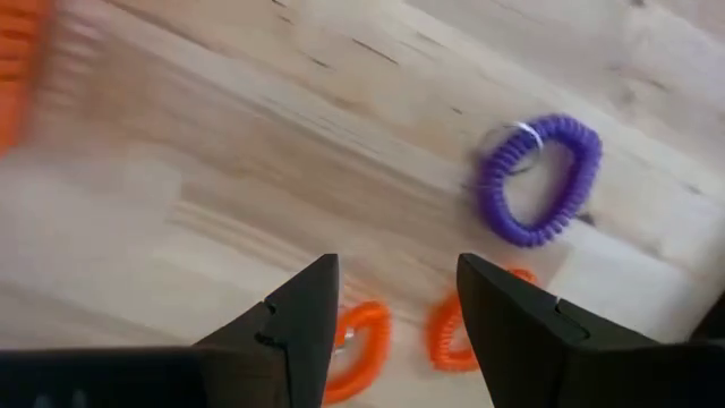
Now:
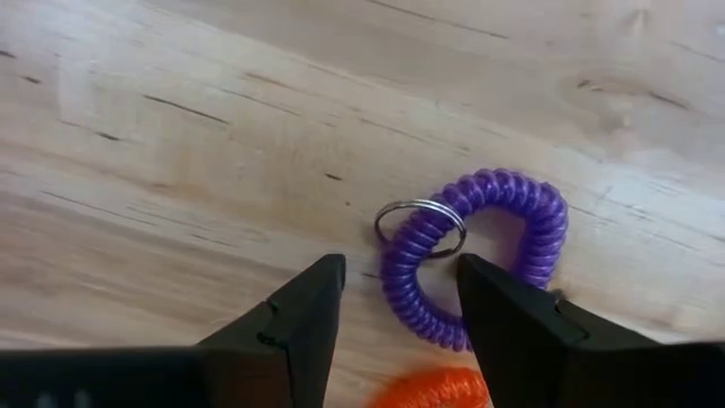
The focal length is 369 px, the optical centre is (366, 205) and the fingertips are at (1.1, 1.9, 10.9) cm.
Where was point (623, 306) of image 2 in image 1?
[628, 232]
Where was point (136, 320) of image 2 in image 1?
[295, 206]
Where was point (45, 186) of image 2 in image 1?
[268, 93]
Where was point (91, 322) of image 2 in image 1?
[260, 204]
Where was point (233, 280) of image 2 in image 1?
[373, 181]
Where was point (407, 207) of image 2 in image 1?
[499, 136]
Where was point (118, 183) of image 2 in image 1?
[317, 97]
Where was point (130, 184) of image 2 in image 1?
[324, 98]
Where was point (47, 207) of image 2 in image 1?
[263, 110]
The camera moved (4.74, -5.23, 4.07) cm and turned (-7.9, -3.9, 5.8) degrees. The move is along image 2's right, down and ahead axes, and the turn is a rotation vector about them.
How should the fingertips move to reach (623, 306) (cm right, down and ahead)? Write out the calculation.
In image 1: (628, 232)
Lens distortion: small
Corrected for the turn = (628, 232) rotated by (7.9, 3.9, -5.8) degrees = (668, 152)
Disparity in y = 152 - 306 = -154 px
Pixels from centre = 152 - 205 = -53 px
Depth = (focal length · move down - pixels from centre · move ahead) / disparity = (369 · (-5.23) - (-53) · 4.07) / (-154) = (-1929.87 - (-215.71)) / (-154) = -1714.16 / (-154) = 11.1 cm
Right of the camera = (x - centre x) · depth / focal length = (623 - 366) · 11.1 / 369 = 7.7 cm
Down from the camera = (y - centre y) · depth / focal length = (306 - 205) · 11.1 / 369 = 3.0 cm
Offset = (right, down, depth) - fingertips = (7.7, 3.0, 11.1) - (1.1, 1.9, 10.9) = (6.6, 1.1, 0.2) cm
Would closing now pinch that exact spot? no
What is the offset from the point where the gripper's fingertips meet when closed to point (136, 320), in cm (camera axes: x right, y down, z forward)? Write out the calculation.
In image 1: (295, 206)
Lens distortion: small
Corrected for the turn = (295, 206) rotated by (7.9, 3.9, -5.8) degrees = (318, 161)
Disparity in x = 318 - 136 = 182 px
Pixels from centre = 318 - 366 = -48 px
Depth = (focal length · move right - pixels from centre · move ahead) / disparity = (369 · 4.74 - (-48) · 4.07) / 182 = (1749.06 - (-195.36)) / 182 = 1944.42 / 182 = 10.7 cm
Right of the camera = (x - centre x) · depth / focal length = (136 - 366) · 10.7 / 369 = -6.7 cm
Down from the camera = (y - centre y) · depth / focal length = (320 - 205) · 10.7 / 369 = 3.3 cm
Offset = (right, down, depth) - fingertips = (-6.7, 3.3, 10.7) - (1.1, 1.9, 10.9) = (-7.8, 1.4, -0.2) cm
Would closing now pinch that exact spot? no
